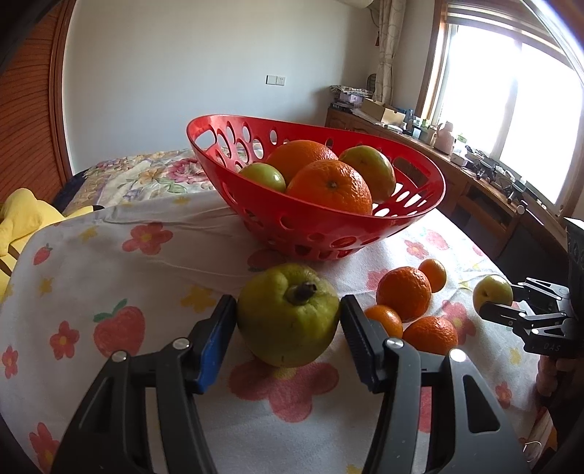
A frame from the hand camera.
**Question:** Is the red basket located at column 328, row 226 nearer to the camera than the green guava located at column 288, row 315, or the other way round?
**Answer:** green guava

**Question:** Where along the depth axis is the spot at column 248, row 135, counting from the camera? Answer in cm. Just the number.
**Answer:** 25.7

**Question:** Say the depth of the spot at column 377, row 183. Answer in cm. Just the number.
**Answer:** 20.4

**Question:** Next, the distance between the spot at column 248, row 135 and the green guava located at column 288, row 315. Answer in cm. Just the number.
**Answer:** 24.0

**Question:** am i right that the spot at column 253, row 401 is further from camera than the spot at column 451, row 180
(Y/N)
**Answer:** N

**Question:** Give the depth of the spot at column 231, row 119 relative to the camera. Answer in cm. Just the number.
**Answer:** 22.6

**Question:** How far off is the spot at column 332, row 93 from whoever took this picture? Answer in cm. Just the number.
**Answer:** 183.0

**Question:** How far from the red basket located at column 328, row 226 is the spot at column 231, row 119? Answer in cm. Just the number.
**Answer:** 18.8

